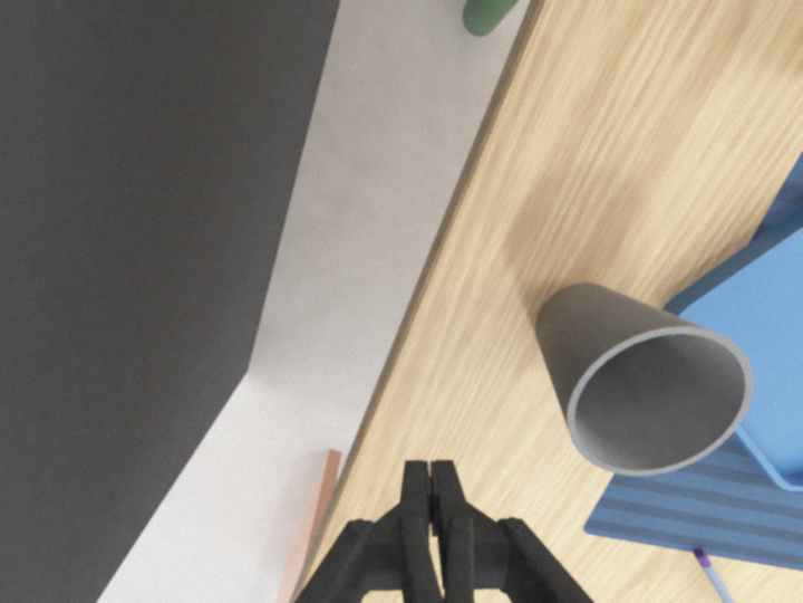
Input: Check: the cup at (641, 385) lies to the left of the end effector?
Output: nope
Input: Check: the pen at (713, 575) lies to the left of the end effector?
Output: nope
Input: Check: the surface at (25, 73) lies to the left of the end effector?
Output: yep
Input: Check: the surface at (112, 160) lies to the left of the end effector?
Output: yep
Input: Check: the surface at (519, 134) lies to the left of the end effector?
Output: nope
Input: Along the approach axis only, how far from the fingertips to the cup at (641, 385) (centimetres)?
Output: 6.2
